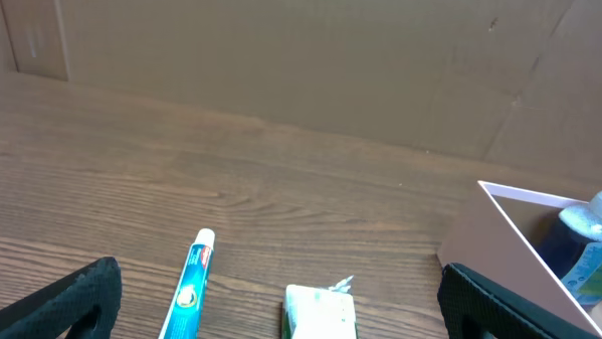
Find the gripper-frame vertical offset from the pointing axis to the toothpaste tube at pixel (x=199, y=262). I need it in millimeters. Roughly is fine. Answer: Down by 131 millimetres.
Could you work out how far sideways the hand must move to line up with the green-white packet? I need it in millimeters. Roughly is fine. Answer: Right by 28 millimetres.
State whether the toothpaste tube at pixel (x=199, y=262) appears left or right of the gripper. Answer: Left.
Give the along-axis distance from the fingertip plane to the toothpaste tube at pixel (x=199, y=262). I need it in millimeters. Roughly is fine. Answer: 142 millimetres.
